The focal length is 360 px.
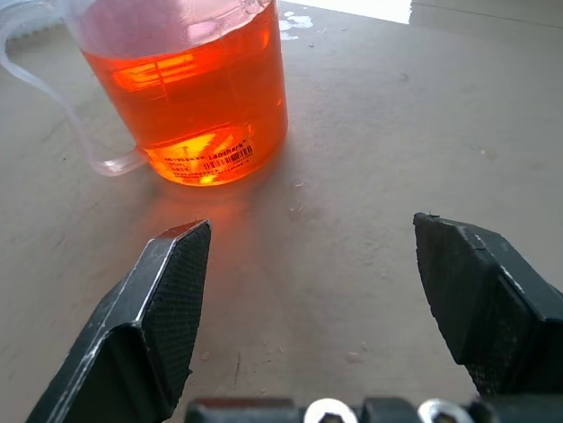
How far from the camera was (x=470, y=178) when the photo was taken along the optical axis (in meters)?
0.163

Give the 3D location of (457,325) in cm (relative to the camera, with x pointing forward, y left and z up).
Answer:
(7.7, -3.8, -2.5)

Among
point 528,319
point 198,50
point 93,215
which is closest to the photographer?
point 528,319

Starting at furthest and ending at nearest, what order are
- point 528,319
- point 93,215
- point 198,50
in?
point 93,215
point 198,50
point 528,319

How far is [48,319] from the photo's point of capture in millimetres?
141

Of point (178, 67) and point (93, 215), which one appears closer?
point (178, 67)

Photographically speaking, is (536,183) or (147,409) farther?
(536,183)

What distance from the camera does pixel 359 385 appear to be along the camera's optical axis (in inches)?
4.56

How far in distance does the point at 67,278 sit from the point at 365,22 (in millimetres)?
255

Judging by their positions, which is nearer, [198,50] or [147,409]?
[147,409]

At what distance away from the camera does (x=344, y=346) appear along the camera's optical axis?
0.124 m

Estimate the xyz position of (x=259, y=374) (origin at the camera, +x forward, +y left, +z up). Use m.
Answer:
(0.121, 0.007, -0.055)

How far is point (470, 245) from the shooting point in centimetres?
7.3

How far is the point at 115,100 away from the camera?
5.62 inches

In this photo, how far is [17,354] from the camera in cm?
13.1

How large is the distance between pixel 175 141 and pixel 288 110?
8.1 centimetres

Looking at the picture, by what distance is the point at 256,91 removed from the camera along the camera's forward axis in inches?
5.89

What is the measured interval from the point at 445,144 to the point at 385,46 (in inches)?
3.95

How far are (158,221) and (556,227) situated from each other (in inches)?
6.71

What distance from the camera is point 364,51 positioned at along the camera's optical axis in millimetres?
235

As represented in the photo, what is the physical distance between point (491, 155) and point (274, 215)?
10.8 centimetres

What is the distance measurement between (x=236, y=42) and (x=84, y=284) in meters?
0.117

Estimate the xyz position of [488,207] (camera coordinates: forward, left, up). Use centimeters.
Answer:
(15.2, -8.8, 0.2)
